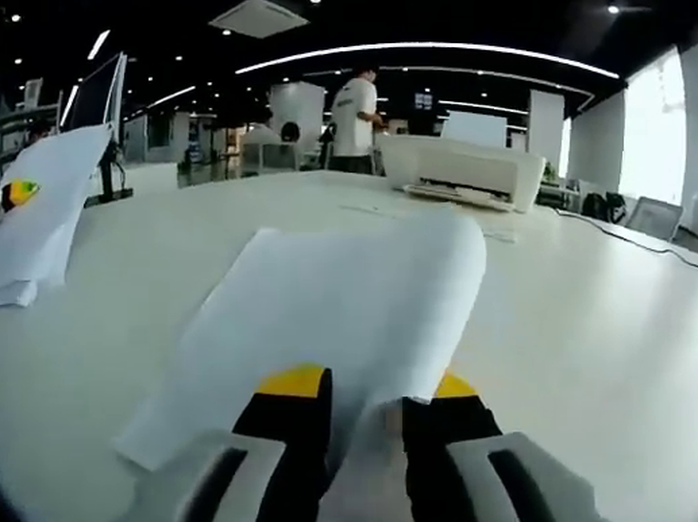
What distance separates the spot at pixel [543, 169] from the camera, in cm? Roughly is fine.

Approximately 51 centimeters.

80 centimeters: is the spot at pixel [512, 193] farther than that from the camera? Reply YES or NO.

NO

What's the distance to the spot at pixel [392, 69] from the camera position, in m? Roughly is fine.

I'd say 4.64 meters.

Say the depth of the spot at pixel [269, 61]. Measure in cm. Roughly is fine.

392 centimeters from the camera.

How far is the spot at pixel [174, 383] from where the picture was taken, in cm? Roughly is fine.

It's about 10 centimeters away.

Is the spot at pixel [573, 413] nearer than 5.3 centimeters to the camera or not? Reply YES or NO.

NO

